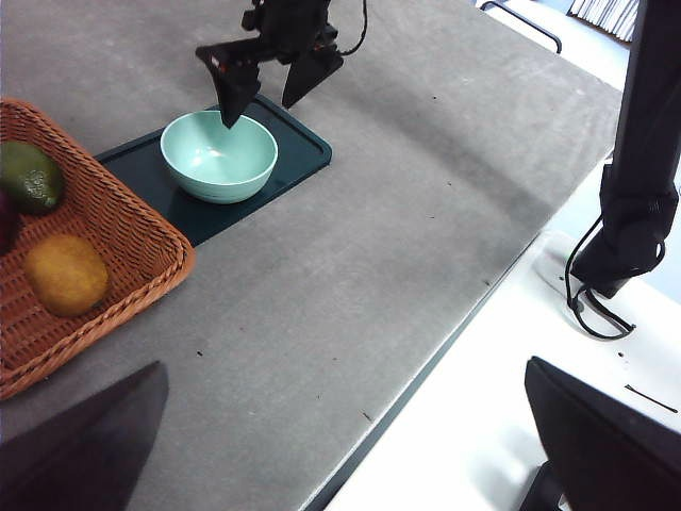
Q1. Is the basket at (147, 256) right of the gripper or left of it?
A1. left

Q2. How far is the green fruit laterally from where the fingertips are, in millimeters? Number only. Count right as positive.
A2. -287

Q3. how far do the fingers have to go forward to get to the basket
(Unit: millimeters) Number only.
A3. 311

